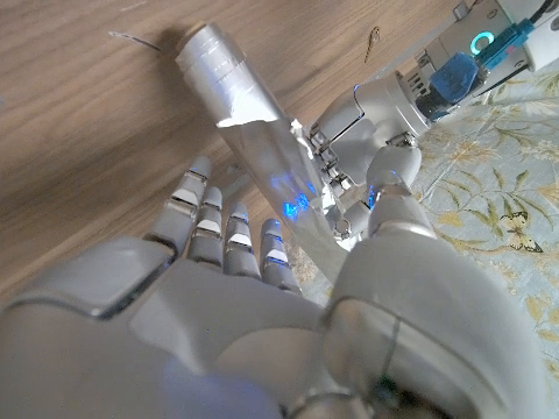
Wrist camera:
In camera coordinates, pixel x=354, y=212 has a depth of 24.8 centimeters.
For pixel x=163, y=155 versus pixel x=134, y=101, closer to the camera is pixel x=134, y=101.
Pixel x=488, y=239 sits 50.8 centimeters from the camera.
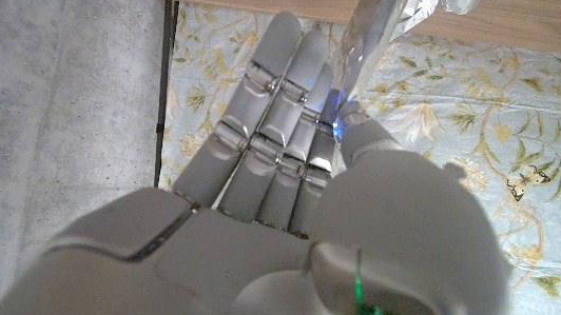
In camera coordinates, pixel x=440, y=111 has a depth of 56.2 centimeters.
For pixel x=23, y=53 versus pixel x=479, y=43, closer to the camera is pixel x=23, y=53.
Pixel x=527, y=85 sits 56.0 centimeters from the camera.
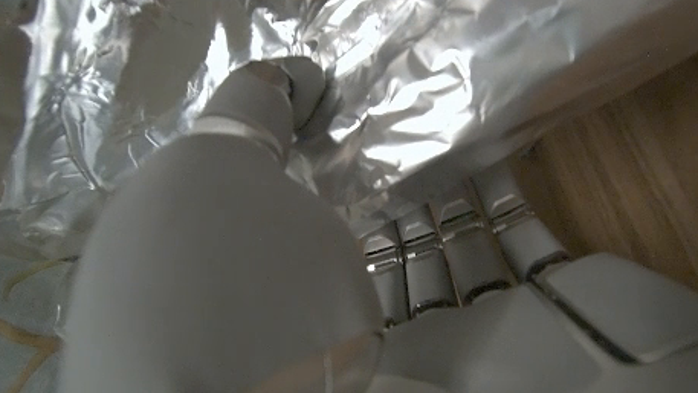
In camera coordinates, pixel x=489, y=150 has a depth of 9.4 centimeters.
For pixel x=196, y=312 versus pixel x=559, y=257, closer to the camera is pixel x=196, y=312.
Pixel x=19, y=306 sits 29.2 centimeters from the camera.
